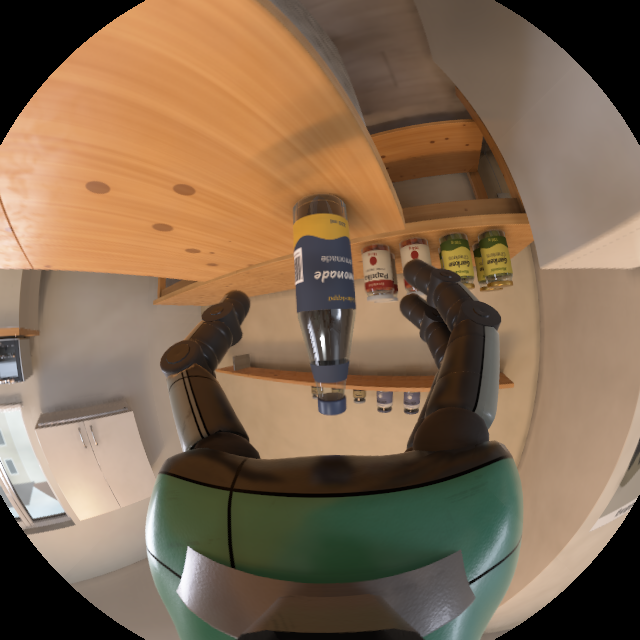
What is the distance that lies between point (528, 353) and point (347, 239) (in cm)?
117.4

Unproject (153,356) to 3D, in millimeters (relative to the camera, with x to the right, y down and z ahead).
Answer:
(-1416, 310, 1476)

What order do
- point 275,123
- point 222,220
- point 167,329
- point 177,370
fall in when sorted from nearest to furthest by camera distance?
point 177,370, point 275,123, point 222,220, point 167,329

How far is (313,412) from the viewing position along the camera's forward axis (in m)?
1.345

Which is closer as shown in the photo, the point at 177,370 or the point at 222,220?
the point at 177,370

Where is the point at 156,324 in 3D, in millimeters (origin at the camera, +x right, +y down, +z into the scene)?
(-1408, 39, 1527)

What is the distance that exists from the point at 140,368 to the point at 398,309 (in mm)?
1956

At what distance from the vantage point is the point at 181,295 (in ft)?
3.951

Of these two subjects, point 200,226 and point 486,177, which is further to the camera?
point 486,177

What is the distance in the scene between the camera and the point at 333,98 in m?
0.080

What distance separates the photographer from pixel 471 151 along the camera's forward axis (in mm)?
615

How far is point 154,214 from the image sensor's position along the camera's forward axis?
17.1 cm

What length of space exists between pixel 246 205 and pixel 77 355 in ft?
6.057

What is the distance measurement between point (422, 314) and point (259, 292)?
1.401m

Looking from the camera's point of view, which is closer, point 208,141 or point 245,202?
point 208,141

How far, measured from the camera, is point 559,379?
494 millimetres

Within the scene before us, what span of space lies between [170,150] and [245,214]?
4.95 inches

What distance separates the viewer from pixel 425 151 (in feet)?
2.278

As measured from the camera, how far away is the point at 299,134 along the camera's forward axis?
0.111 meters

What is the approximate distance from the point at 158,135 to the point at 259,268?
2.503ft

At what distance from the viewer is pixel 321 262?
0.188 metres

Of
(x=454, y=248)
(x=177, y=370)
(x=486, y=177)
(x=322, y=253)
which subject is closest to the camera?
(x=177, y=370)

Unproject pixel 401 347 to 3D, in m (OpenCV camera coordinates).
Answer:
(0.422, 0.142, 1.078)
